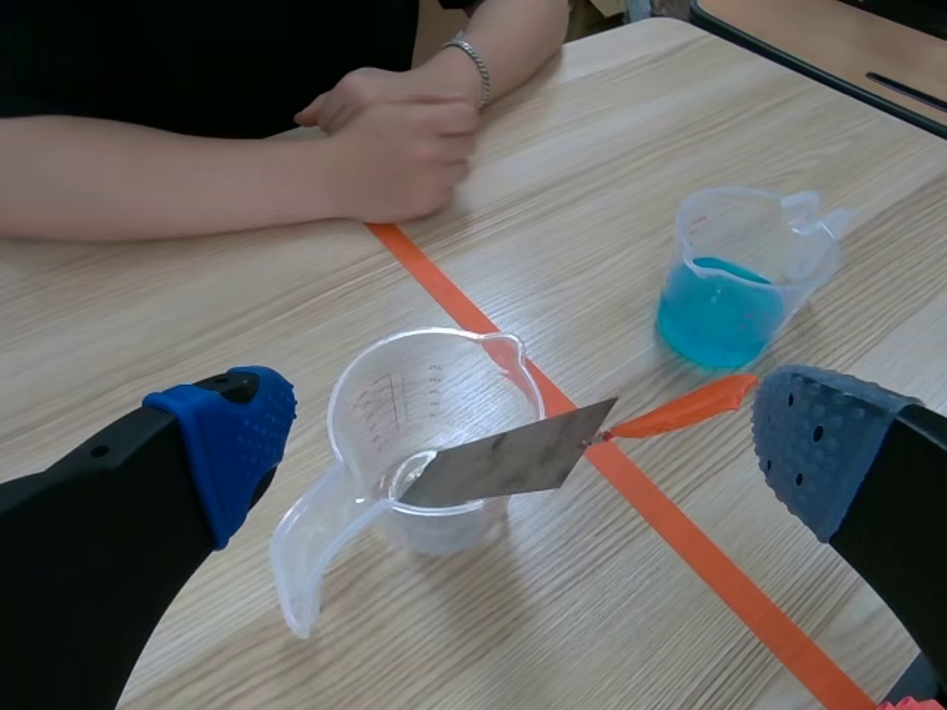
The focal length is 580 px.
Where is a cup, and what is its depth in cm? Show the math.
Location: (755, 250)
Endpoints: (732, 367), (768, 192)
Apparent span = sqrt((768 - 732)**2 + (367 - 192)**2) = 179 px
True span ~ 11.2 cm
Distance = focal length * true span / apparent span = 580 * 11.2 / 179 = 36.3 cm
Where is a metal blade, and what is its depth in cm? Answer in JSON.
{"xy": [534, 457], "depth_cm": 22.0}
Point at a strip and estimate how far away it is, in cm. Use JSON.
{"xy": [807, 661], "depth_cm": 27.5}
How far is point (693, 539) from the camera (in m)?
0.310
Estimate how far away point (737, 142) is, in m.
0.558
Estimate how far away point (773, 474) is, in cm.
10.4
